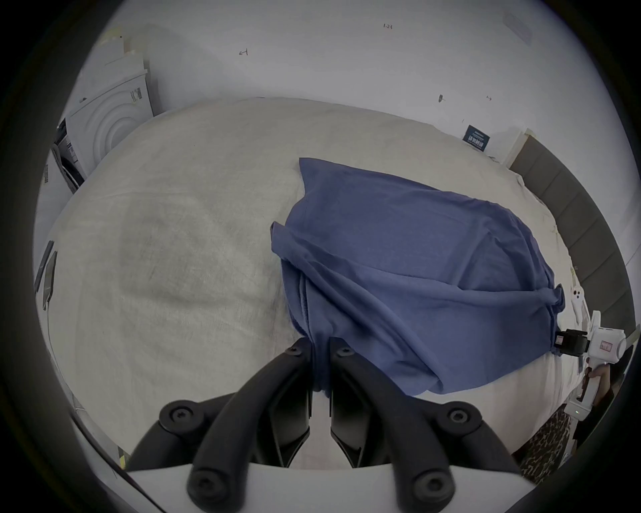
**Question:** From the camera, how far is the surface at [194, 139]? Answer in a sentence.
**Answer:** Its depth is about 345 millimetres.

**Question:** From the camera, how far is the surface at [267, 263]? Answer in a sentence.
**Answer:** Its depth is about 196 millimetres.

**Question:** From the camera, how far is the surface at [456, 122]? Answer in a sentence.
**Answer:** Its depth is about 661 millimetres.

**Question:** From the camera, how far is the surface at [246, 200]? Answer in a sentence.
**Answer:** Its depth is about 242 millimetres.

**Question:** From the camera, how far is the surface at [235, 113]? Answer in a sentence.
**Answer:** Its depth is about 466 millimetres.

